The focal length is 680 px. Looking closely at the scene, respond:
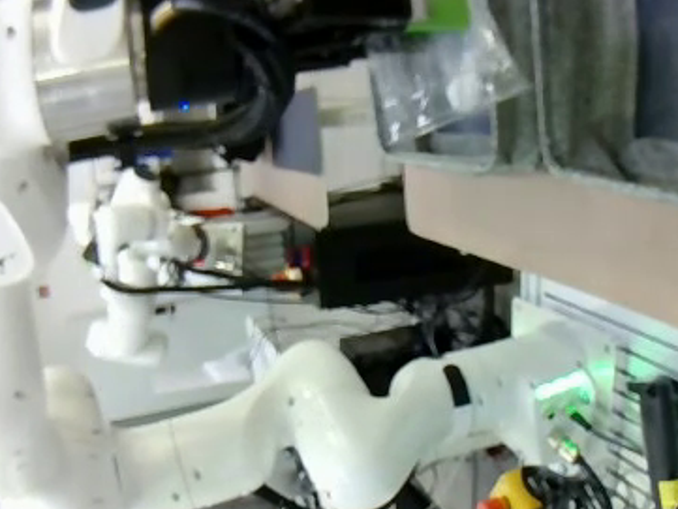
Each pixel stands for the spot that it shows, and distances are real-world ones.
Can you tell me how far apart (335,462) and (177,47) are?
21.75 inches

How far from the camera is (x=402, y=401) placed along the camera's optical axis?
799 mm

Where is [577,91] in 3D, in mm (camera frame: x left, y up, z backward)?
(-195, 142, -546)

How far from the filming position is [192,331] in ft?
9.009

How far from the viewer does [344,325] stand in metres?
3.079

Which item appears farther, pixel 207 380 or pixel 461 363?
pixel 207 380

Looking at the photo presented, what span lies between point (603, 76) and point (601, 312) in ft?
1.269

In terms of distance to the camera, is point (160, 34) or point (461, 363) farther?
point (461, 363)

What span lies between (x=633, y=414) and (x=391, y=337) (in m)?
2.267

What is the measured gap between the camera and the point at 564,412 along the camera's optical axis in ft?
2.764

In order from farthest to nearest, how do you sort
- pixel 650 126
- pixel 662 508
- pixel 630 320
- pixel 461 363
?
pixel 461 363
pixel 630 320
pixel 662 508
pixel 650 126

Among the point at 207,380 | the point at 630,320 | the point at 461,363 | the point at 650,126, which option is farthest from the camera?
the point at 207,380

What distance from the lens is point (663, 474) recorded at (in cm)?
69.3

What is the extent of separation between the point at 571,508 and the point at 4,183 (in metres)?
0.849

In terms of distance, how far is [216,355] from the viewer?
9.184 feet

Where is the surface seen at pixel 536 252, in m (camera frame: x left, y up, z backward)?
(-0.210, 0.005, -0.720)

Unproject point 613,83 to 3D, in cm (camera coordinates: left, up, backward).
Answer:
(-22.6, 15.0, -54.1)

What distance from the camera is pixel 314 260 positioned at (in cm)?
195.7

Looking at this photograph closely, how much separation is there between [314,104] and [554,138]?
4.610ft

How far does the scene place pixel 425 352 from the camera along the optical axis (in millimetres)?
2989

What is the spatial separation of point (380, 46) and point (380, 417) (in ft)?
1.667

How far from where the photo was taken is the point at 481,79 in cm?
36.8

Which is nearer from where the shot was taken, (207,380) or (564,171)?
(564,171)
